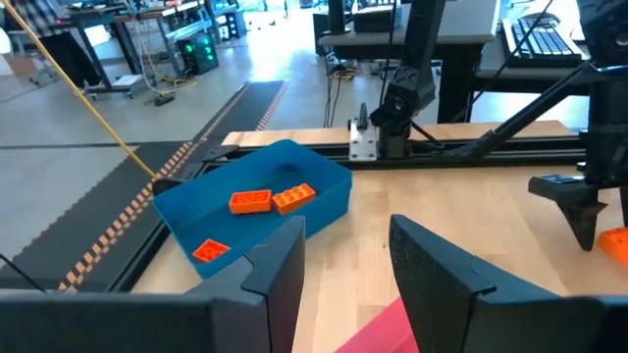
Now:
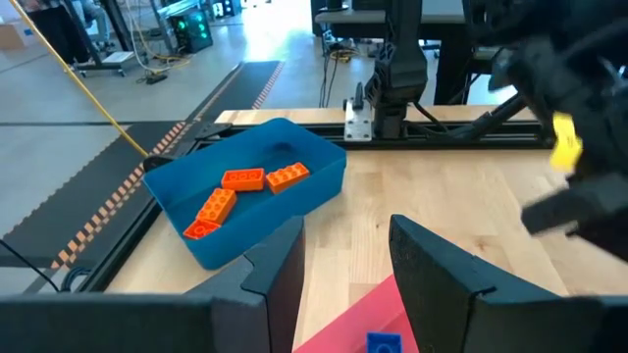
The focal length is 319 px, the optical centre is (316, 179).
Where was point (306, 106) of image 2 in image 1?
[311, 126]
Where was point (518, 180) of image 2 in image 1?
[524, 198]
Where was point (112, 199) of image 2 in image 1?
[119, 219]
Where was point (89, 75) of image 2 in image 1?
[99, 97]
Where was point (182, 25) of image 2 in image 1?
[189, 48]
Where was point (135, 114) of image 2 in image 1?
[143, 135]
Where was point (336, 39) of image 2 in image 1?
[339, 61]
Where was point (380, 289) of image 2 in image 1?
[388, 312]
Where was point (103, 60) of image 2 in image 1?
[113, 83]
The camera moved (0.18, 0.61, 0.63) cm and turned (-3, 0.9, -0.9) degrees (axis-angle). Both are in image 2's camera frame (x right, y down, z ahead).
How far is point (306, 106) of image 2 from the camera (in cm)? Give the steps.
In image 1: (311, 126)
Lens distortion: small
Corrected for the turn = (311, 126) rotated by (3, -0.9, 0.9) degrees = (307, 109)
Parallax in y = 109 − 106 = 3 px, too small to triangulate
Depth by eye ≈ 269.3 cm
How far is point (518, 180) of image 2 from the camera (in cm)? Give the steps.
In image 1: (524, 198)
Lens distortion: small
Corrected for the turn = (524, 198) rotated by (3, -0.9, 0.9) degrees = (516, 184)
Parallax in y = 184 − 180 = 4 px, too small to triangulate
Depth by eye ≈ 48.5 cm
